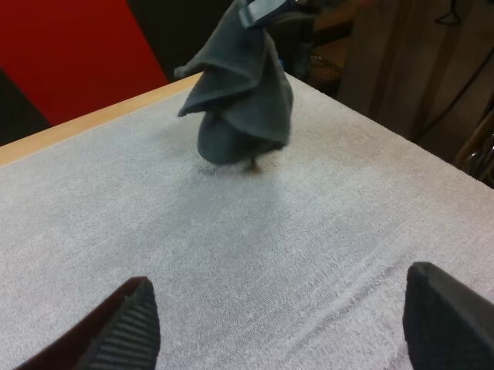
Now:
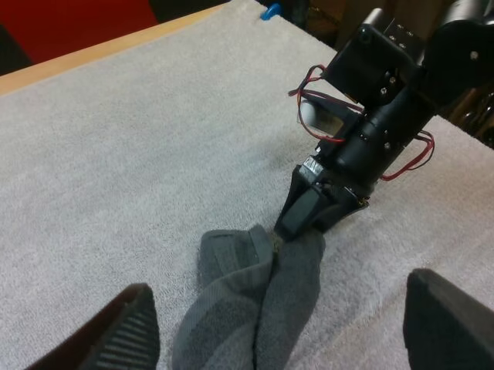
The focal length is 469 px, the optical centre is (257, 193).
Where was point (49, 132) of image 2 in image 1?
[65, 192]
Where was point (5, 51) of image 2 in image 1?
[21, 113]
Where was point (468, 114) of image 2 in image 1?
[473, 154]
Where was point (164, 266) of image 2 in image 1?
[178, 322]
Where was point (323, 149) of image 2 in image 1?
moved
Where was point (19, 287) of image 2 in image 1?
[36, 348]
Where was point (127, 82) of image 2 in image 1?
[139, 140]
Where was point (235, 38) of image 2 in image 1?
hidden
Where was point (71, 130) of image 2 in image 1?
[86, 190]
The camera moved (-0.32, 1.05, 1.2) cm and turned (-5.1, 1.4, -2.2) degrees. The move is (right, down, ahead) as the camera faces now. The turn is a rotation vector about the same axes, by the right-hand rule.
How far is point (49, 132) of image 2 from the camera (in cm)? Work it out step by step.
In image 1: (65, 192)
Lens distortion: small
Without the rotation = (65, 192) rotated by (5.1, -1.4, 2.2) degrees = (51, 142)
Parallax in y = 142 - 132 = 10 px
Pixels from centre = 142 - 193 = -51 px
Depth = (focal length * move down - pixels from centre * move ahead) / parallax = (469 * 1.05 - (-51) * 1.2) / 10 = (492.45 - (-61.2)) / 10 = 553.65 / 10 = 55.4 cm
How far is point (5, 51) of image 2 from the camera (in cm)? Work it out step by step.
In image 1: (21, 113)
Lens distortion: small
Without the rotation = (21, 113) rotated by (5.1, -1.4, 2.2) degrees = (6, 58)
Parallax in y = 58 - 51 = 7 px, too small to triangulate
Estimated depth ≈ 87.3 cm
